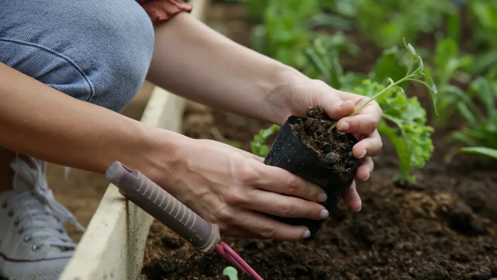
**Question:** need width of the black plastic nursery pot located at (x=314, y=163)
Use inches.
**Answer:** Around 3 in

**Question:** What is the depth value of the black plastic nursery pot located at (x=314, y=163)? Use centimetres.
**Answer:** Around 67 cm

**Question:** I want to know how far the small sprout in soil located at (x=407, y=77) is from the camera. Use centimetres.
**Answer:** Around 67 cm

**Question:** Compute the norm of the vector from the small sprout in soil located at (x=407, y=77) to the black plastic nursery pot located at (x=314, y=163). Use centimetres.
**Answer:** Around 11 cm

